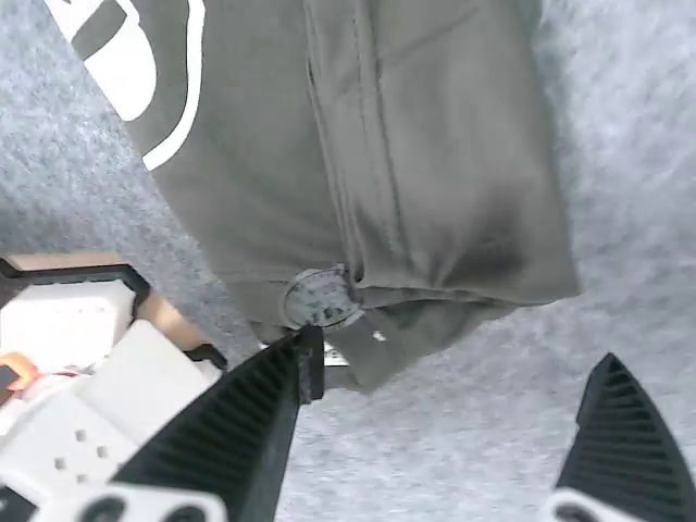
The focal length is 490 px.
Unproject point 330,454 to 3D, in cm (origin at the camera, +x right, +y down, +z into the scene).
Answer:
(-1.6, 10.5, 26.8)

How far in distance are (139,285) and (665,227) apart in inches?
8.61

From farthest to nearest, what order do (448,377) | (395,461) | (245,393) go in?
(395,461) → (448,377) → (245,393)

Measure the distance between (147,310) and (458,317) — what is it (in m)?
0.144

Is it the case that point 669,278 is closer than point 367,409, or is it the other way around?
point 669,278

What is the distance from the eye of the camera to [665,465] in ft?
0.270

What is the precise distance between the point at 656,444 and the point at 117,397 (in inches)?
6.44

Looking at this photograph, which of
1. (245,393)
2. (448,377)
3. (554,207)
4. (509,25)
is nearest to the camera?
(245,393)

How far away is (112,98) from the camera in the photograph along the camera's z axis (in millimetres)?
181

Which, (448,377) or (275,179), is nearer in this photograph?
(275,179)

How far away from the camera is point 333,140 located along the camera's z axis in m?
0.177

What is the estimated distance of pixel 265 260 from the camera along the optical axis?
0.203 meters

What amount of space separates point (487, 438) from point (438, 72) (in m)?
0.179

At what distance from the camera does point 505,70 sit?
0.160 m

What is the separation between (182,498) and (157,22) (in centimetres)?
15.6

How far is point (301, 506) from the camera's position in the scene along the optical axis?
0.293m

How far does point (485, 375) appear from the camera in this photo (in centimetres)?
22.8

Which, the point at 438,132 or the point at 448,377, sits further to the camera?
the point at 448,377

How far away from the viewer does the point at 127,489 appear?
7.4 centimetres

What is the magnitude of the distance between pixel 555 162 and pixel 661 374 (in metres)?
0.115

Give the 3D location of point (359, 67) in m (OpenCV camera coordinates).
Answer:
(0.000, -0.065, 0.166)

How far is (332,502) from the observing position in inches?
11.37

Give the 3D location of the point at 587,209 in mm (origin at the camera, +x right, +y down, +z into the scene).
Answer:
(86, -20, 184)
